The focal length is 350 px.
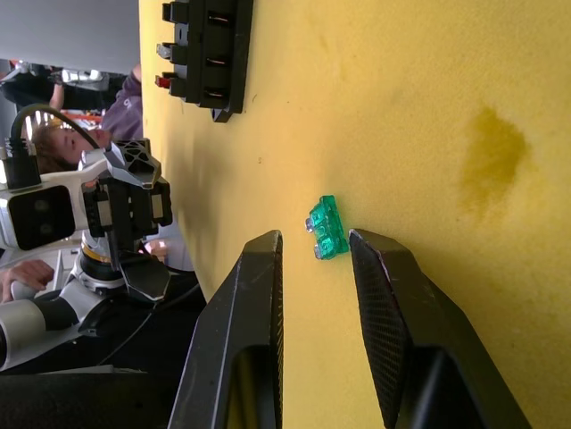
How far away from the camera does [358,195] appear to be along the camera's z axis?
0.333 ft

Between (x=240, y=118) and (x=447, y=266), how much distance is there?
13.1cm

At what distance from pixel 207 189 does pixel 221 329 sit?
0.599ft

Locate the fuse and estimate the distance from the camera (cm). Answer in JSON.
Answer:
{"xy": [327, 227], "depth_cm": 10.9}

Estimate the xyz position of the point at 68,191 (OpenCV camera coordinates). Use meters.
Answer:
(-0.152, -0.014, 0.243)

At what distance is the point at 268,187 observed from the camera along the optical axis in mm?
156

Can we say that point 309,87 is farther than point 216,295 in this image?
Yes

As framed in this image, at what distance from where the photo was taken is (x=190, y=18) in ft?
0.49

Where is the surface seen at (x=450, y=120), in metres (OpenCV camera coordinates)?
(0.034, -0.019, 0.073)

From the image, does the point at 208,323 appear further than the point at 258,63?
No

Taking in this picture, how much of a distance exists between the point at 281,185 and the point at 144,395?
224 millimetres

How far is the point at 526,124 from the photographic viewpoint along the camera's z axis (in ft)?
0.20

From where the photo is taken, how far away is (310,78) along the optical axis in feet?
0.39

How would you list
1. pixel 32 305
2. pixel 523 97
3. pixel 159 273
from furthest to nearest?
pixel 32 305 → pixel 159 273 → pixel 523 97

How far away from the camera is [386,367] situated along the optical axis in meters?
0.07

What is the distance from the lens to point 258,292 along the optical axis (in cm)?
6.9

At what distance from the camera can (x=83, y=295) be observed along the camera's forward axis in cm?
37.9

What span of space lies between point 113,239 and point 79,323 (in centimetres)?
18.9
